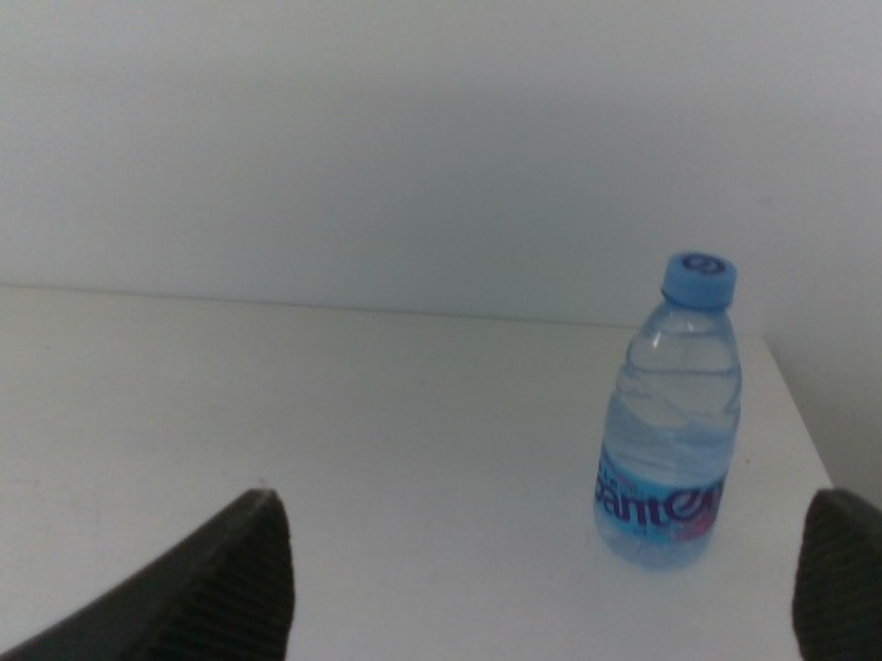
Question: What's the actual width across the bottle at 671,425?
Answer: 59 mm

